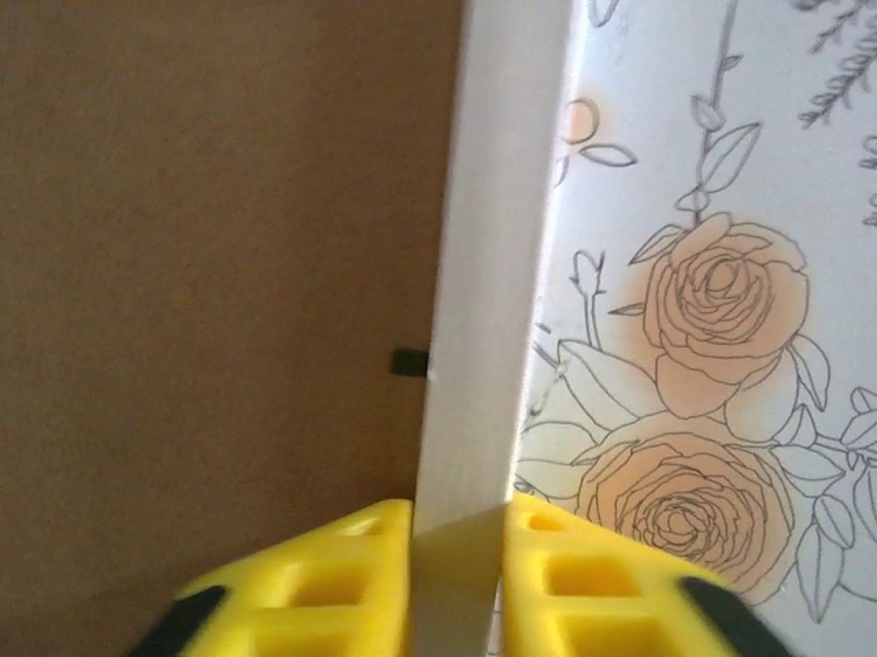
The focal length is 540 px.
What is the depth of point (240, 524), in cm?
11.0
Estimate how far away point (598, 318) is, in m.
0.093
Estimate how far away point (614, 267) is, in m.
0.091
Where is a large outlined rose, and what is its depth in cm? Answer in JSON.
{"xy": [672, 482], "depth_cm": 9.7}
